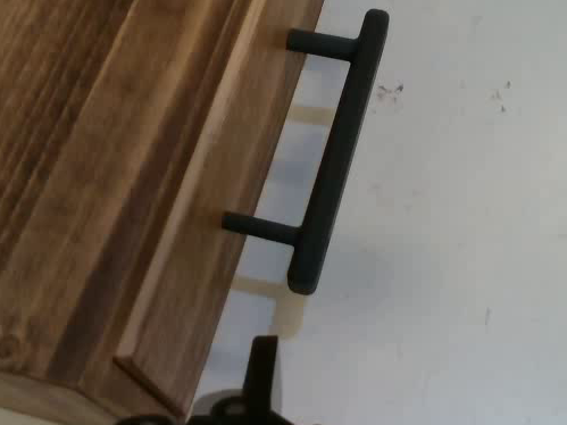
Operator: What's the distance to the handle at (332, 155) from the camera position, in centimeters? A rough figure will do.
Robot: 37 centimeters
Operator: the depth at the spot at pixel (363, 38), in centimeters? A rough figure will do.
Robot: 41 centimeters
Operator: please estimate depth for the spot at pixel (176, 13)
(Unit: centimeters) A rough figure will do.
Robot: 33 centimeters
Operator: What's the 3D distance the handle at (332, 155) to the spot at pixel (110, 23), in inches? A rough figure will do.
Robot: 5 inches
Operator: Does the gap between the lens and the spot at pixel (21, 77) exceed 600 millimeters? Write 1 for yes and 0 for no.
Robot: 0
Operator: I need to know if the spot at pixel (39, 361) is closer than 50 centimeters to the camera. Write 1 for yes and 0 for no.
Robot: 1
